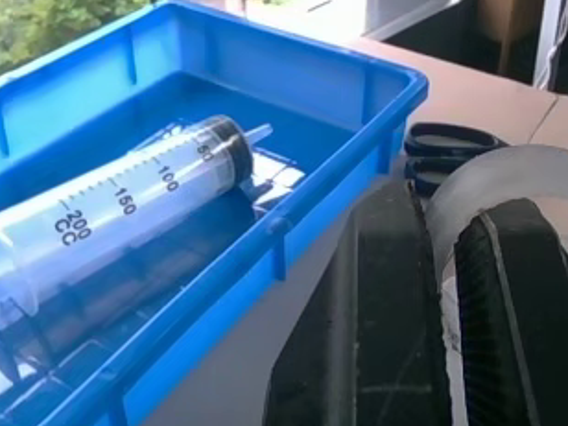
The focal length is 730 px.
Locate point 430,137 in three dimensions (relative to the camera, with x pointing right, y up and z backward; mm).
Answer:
(103, 52, -501)

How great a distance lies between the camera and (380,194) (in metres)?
0.086

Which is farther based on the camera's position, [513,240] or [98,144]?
[98,144]

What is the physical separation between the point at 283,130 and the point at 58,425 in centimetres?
30.2

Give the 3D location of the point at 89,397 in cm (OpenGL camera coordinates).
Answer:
(-7.2, -7.0, -29.1)

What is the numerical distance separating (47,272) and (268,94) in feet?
0.798

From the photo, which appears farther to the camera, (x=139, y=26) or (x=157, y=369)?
(x=139, y=26)

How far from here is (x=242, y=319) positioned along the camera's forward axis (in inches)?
15.06

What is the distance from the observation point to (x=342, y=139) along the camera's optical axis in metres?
0.526

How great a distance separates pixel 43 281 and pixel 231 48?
0.261 metres

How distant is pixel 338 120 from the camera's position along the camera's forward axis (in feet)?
1.770

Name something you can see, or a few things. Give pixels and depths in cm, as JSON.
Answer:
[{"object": "fatter printed syringe", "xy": [109, 205], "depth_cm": 40.8}]

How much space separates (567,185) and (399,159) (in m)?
0.402

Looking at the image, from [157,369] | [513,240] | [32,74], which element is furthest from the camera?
[32,74]

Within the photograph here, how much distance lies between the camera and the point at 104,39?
0.538 m

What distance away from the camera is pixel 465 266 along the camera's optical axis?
3.15 inches

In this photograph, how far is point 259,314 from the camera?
1.262ft

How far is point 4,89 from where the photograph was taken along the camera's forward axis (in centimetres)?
48.1
